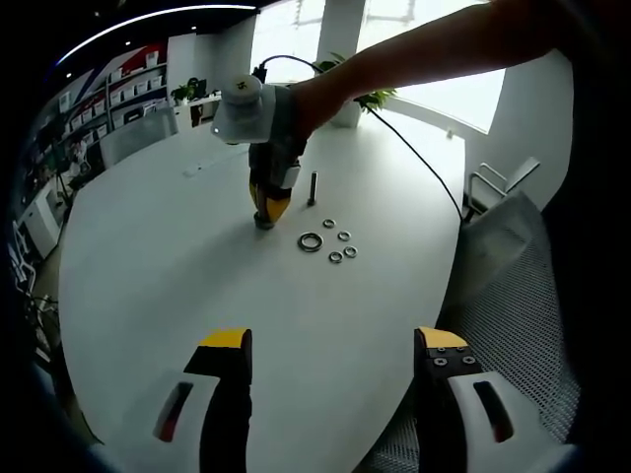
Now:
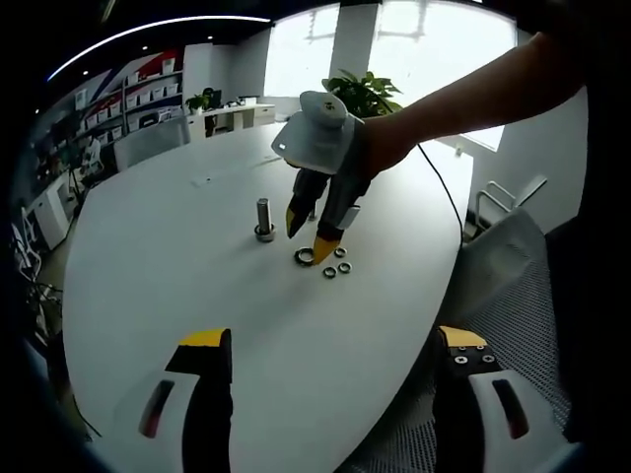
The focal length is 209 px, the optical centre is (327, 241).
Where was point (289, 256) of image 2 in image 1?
[292, 243]
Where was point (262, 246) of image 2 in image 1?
[263, 233]
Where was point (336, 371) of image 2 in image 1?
[353, 360]
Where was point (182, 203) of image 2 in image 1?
[174, 194]
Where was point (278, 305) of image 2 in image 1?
[287, 296]
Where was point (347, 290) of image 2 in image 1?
[355, 275]
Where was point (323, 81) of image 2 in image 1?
[313, 64]
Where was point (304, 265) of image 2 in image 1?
[308, 251]
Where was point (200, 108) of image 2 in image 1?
[185, 99]
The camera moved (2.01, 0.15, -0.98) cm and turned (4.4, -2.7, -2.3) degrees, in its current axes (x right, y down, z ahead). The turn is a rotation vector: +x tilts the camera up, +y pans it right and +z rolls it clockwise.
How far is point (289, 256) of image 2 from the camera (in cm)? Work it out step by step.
In image 1: (292, 243)
Lens distortion: small
With the camera's turn undone = (292, 243) rotated by (-4.4, 2.7, 2.3) degrees = (302, 258)
Disparity in x = 302 - 289 = 13 px
Pixels from centre = 302 - 327 = -25 px
Depth = (focal length * move right - pixels from centre * move ahead) / disparity = (209 * 2.01 - (-25) * (-0.98)) / 13 = (420.09 - 24.5) / 13 = 395.59 / 13 = 30.4 cm
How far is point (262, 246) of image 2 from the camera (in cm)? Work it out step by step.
In image 1: (263, 233)
Lens distortion: small
With the camera's turn undone = (263, 233) rotated by (-4.4, 2.7, 2.3) degrees = (274, 247)
Disparity in x = 274 - 262 = 12 px
Pixels from centre = 274 - 327 = -53 px
Depth = (focal length * move right - pixels from centre * move ahead) / disparity = (209 * 2.01 - (-53) * (-0.98)) / 12 = (420.09 - 51.94) / 12 = 368.15 / 12 = 30.7 cm
